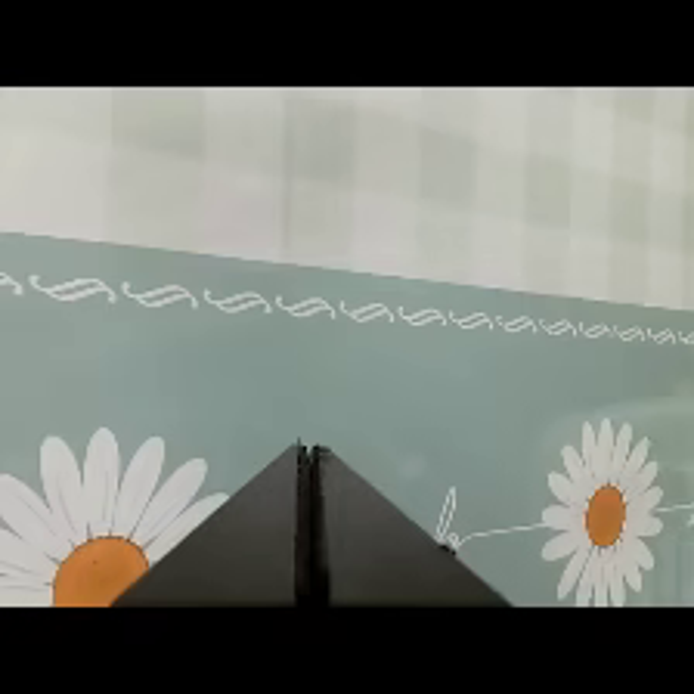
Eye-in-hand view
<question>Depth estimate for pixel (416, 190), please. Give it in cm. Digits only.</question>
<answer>36.5</answer>
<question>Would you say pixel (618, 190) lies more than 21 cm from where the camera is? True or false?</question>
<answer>true</answer>
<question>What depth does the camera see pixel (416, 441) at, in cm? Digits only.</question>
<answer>36.9</answer>
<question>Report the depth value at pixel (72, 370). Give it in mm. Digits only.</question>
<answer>277</answer>
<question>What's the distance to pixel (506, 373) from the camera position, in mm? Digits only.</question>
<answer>403</answer>
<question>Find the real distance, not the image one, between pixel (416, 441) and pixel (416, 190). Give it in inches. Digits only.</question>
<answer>4.9</answer>
